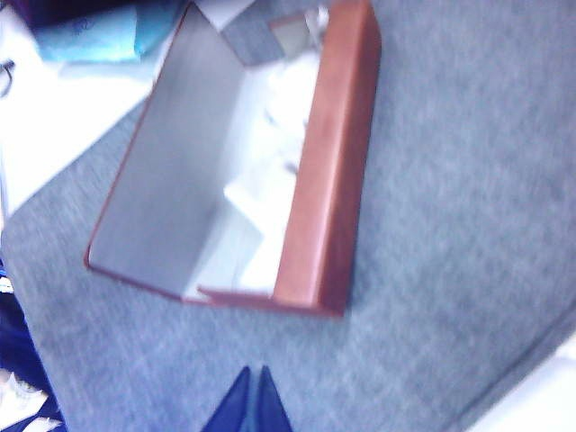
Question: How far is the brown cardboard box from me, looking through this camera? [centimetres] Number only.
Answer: 20.4

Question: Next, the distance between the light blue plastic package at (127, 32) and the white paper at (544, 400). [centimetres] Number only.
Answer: 35.5

